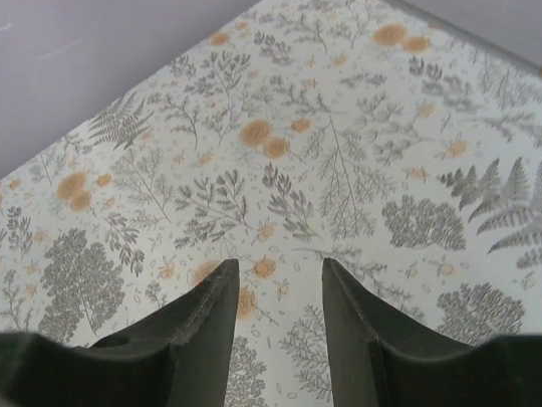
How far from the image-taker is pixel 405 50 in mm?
454

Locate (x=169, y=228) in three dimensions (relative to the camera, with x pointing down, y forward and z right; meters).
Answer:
(0.027, 0.431, -0.110)

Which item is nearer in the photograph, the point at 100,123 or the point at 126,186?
the point at 126,186

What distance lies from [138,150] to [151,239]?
0.150 m

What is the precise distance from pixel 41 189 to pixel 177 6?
1.098 feet

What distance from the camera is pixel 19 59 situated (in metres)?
0.556

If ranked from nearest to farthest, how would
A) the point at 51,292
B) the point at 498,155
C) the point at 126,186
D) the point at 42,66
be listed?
the point at 498,155 < the point at 51,292 < the point at 126,186 < the point at 42,66

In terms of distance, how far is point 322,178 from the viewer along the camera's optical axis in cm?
39.5

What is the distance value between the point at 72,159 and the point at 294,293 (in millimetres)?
403

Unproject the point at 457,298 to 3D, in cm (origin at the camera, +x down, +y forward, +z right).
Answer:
(7.2, 29.0, 14.1)

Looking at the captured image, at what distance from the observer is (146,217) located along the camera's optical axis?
452 millimetres

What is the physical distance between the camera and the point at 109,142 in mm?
557

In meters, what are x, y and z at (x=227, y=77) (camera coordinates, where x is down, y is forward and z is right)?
(-0.170, 0.544, -0.059)

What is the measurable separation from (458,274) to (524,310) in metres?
0.050

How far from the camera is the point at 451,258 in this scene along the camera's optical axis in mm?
308

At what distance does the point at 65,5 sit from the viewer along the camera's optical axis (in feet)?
1.789

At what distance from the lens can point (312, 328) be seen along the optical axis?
316 millimetres

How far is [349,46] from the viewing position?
0.491 metres

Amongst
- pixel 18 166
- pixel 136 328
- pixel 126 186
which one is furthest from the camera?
pixel 18 166

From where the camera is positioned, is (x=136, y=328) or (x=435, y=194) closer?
(x=136, y=328)

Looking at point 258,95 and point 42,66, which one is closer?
point 258,95

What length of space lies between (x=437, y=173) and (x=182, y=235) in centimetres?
26.0

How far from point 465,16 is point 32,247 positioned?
23.02 inches
